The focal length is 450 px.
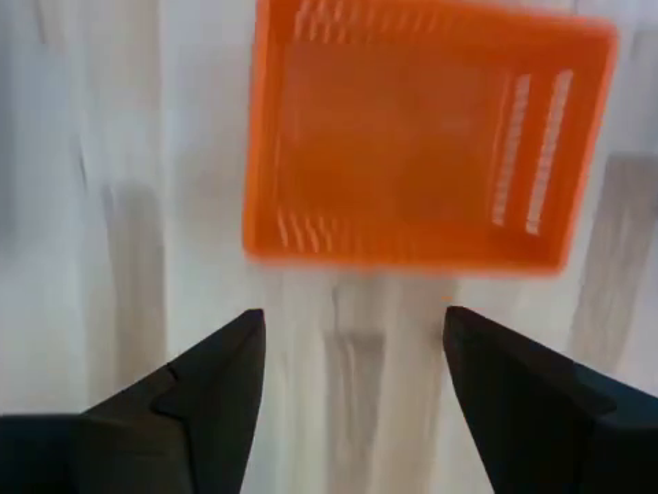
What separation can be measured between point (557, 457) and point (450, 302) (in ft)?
0.730

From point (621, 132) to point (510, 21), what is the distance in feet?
0.464

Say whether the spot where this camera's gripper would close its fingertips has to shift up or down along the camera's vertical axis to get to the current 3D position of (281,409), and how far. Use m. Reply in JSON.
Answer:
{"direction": "down", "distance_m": 0.086}

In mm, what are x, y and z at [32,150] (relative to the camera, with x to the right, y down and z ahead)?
(-150, -49, 217)

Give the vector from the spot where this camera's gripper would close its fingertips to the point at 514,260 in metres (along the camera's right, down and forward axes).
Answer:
(0.085, -0.014, 0.111)

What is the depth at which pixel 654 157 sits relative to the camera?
11.33 inches

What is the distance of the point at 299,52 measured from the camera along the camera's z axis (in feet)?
0.736

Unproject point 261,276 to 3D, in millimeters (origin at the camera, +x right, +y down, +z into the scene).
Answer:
(-39, 17, 256)

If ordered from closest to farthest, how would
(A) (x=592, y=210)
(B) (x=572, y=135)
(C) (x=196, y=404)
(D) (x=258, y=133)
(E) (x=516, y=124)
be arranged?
(C) (x=196, y=404) < (D) (x=258, y=133) < (B) (x=572, y=135) < (E) (x=516, y=124) < (A) (x=592, y=210)

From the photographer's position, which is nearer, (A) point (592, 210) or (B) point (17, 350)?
(B) point (17, 350)

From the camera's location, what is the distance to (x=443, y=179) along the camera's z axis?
10.10 inches

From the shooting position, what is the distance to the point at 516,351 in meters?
0.080

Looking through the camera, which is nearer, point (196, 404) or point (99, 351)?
point (196, 404)

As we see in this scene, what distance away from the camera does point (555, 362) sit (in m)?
0.076

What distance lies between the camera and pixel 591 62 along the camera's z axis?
0.647 feet

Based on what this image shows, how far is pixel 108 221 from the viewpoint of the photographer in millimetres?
234

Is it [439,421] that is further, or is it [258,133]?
[439,421]

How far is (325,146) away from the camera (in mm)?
241

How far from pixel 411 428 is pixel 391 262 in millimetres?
159

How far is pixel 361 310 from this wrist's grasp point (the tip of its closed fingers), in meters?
0.166

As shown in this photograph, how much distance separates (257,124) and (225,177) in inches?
2.68

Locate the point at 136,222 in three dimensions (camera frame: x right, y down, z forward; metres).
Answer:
(-0.105, -0.013, 0.238)

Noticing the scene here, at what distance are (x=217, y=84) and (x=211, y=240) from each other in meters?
0.083

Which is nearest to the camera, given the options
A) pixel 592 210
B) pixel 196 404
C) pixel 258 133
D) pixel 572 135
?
pixel 196 404

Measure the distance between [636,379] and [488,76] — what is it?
0.259 m

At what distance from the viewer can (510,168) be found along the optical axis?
0.811 feet

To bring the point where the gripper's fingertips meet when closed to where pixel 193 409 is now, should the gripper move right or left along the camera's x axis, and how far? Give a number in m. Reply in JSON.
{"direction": "left", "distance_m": 0.025}
